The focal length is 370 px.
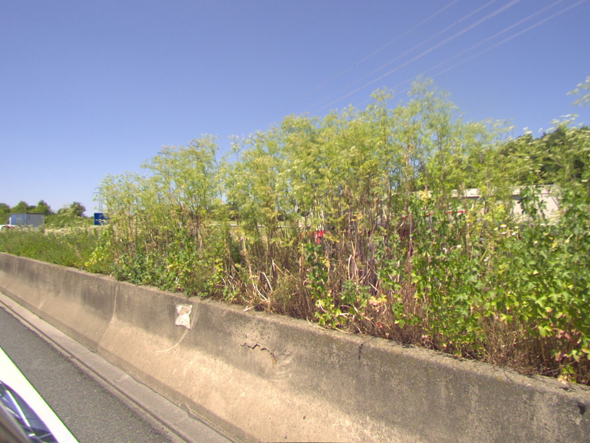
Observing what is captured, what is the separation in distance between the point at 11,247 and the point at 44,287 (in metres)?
3.56

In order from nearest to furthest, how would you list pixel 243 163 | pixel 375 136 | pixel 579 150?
pixel 579 150 < pixel 375 136 < pixel 243 163

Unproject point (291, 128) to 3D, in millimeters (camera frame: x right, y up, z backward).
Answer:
(-34, 970, -3957)

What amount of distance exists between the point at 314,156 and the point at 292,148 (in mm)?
387

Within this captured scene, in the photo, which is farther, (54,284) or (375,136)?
(54,284)

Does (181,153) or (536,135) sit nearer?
(536,135)

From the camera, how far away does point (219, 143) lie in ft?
13.2

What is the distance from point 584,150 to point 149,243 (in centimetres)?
540

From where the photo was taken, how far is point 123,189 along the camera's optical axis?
17.0ft

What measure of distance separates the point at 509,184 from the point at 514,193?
0.07 meters

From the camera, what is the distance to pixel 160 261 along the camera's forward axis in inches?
174

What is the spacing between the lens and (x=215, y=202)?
3969 mm

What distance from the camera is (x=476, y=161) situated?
2.31m

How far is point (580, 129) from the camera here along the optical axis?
2048 millimetres

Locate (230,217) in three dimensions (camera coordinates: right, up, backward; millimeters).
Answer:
(-599, 40, -3460)

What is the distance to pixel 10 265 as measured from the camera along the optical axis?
907 centimetres

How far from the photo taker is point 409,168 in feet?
10.6

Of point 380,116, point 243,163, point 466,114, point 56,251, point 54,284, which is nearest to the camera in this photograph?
point 466,114

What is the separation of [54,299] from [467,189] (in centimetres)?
660

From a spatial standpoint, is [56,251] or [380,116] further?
[56,251]

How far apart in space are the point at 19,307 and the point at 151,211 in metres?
4.31

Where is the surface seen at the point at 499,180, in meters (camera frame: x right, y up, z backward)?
(1.31, 0.25, -2.32)

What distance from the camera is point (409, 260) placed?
3305mm
